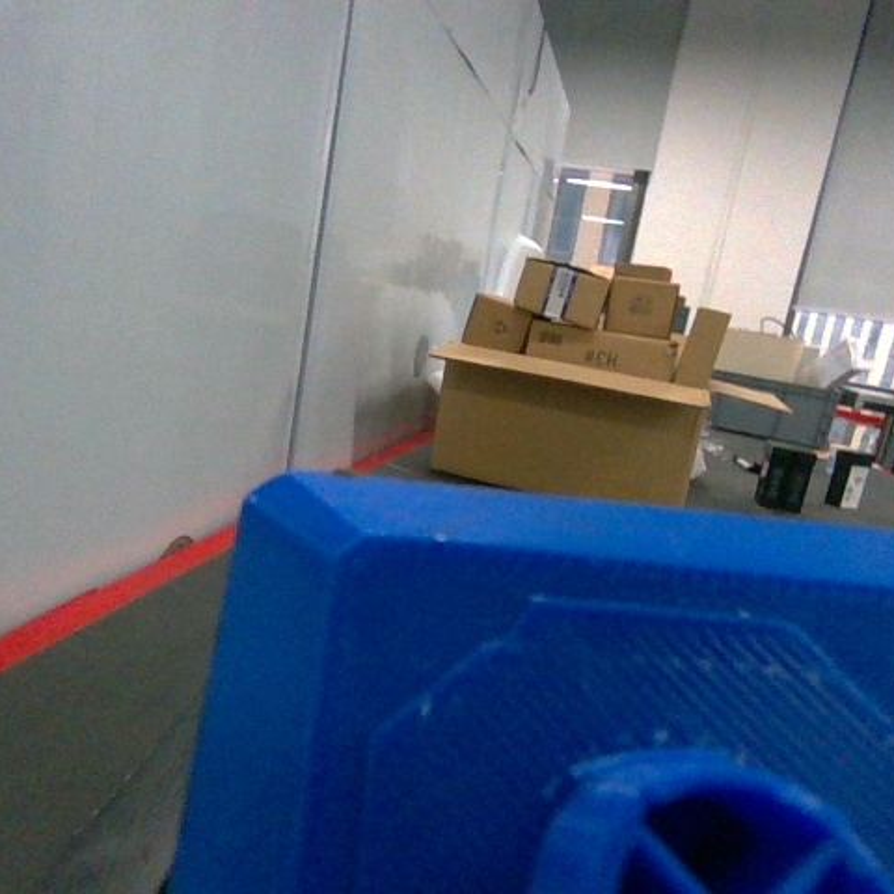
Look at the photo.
### Is the breadth of the large brown cardboard box at 641,306 smaller than 0.2 metres?
yes

### Could you estimate how far the large brown cardboard box at 641,306 is from the camera in meters? Number only.
1.35

